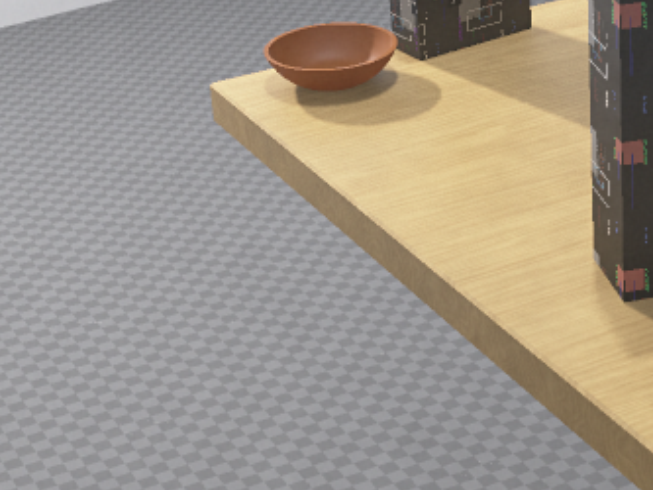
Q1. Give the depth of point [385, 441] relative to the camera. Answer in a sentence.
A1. I'd estimate 2.30 meters.

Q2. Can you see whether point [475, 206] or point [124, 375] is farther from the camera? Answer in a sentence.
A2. It would be point [124, 375].

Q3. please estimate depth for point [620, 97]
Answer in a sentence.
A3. Its depth is about 0.89 meters.

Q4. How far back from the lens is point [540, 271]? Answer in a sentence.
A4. The camera is 0.98 meters from point [540, 271].

